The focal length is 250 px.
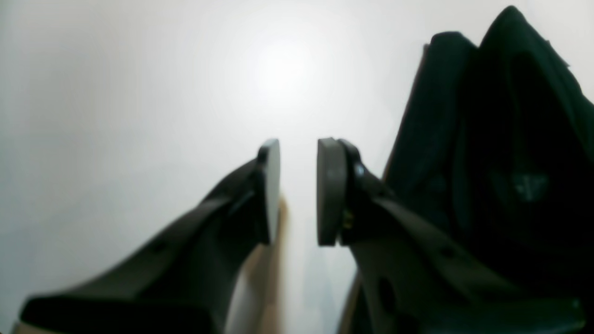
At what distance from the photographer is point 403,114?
7.08 inches

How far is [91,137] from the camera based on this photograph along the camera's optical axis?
0.441 ft

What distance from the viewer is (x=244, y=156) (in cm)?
15.1

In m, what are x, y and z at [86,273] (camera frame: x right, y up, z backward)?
(-0.113, -0.055, -0.131)

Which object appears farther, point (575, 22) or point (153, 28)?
point (575, 22)

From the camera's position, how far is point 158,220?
0.457ft

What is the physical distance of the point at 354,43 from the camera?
17.3cm

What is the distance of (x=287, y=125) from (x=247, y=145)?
2.8 centimetres

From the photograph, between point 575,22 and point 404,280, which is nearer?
point 404,280

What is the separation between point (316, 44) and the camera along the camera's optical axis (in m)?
0.167

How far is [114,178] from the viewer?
0.137 m

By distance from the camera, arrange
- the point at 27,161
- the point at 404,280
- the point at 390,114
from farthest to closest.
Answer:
the point at 390,114 > the point at 27,161 > the point at 404,280

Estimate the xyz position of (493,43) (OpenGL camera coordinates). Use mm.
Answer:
(150, 99, -195)

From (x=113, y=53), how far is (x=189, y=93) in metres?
0.044

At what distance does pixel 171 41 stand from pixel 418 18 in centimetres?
17.2

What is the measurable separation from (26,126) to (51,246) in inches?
2.50

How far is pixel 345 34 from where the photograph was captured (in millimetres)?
172

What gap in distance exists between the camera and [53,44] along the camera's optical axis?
131 millimetres

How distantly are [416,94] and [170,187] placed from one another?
175 millimetres

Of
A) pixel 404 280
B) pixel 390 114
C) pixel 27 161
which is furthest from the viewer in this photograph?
pixel 390 114

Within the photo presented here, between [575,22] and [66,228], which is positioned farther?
[575,22]

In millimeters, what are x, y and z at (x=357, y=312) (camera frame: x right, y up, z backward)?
(36, -93, -164)

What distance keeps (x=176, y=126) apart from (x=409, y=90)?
15.8 cm
